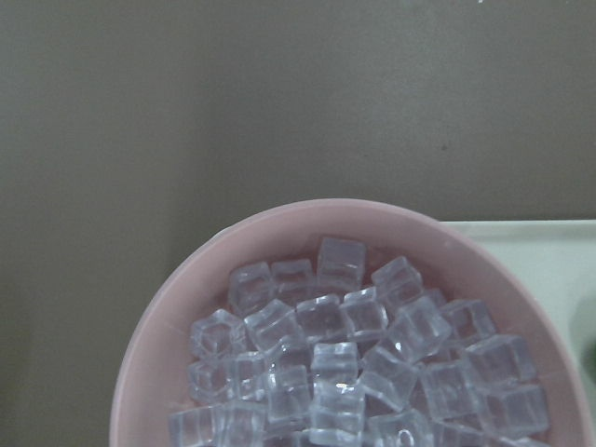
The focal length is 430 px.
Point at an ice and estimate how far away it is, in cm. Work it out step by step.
Pixel: (218, 335)
Endpoints: (191, 333), (245, 333)
Apparent span = 245 − 191 = 54 px
Actual span ≈ 3.0 cm
Depth = focal length × actual span ÷ apparent span = 430 × 3.0 ÷ 54 = 23.9 cm
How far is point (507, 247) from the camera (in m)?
0.28
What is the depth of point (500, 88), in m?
0.31
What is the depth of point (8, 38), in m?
0.37
